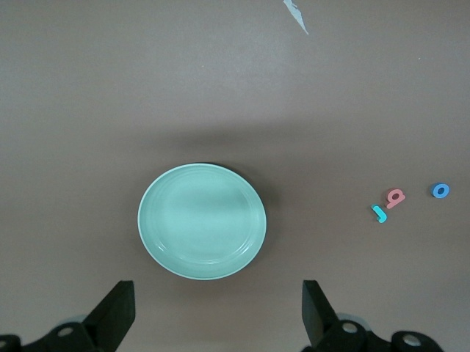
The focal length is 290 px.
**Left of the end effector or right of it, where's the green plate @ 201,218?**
Left.

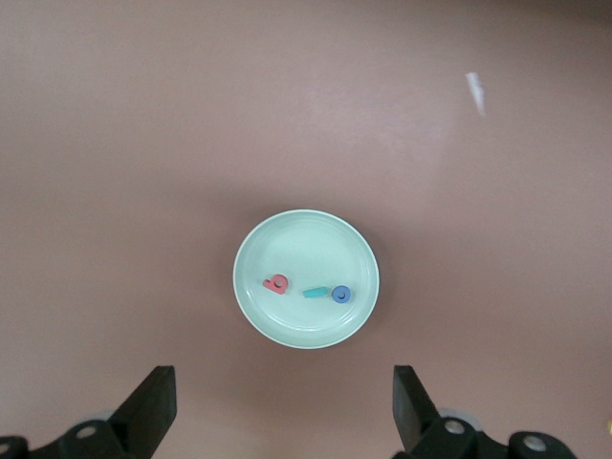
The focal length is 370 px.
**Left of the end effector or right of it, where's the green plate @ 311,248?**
Right.

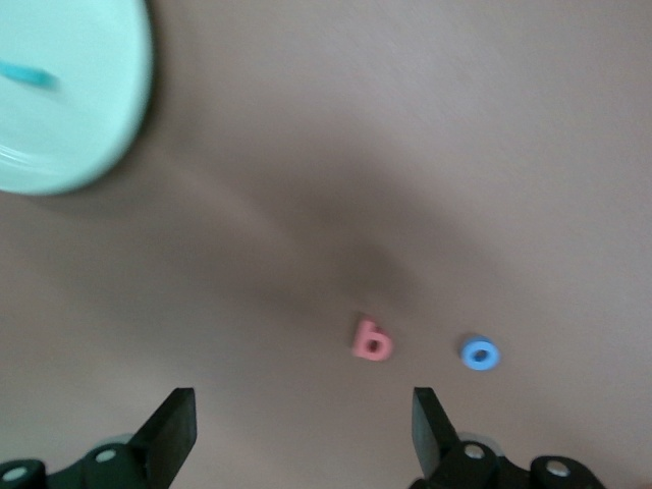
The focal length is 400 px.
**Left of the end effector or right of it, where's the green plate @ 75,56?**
Left.

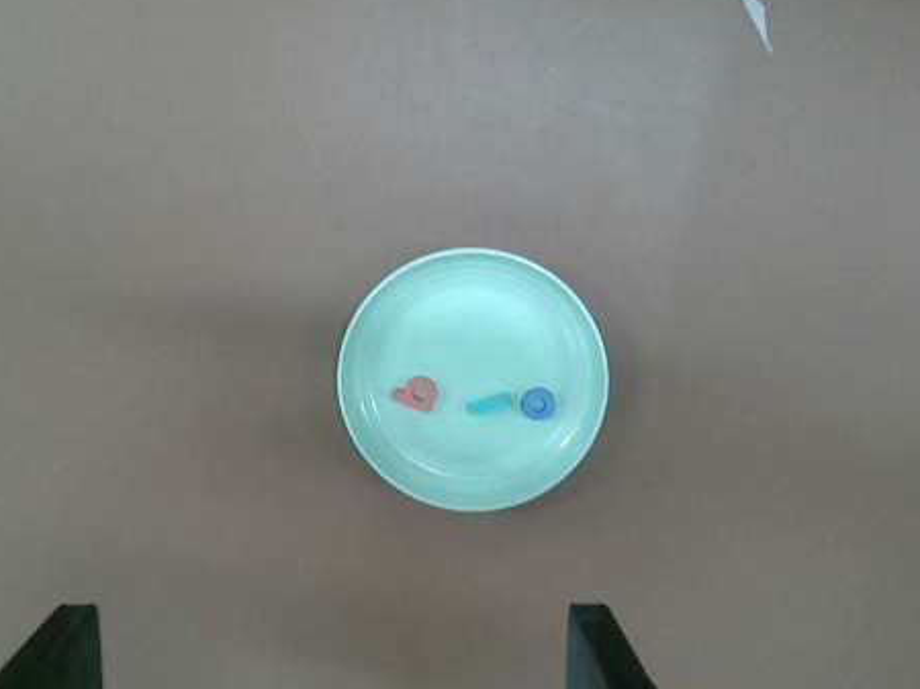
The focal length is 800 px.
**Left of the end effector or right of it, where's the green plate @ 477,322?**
Right.

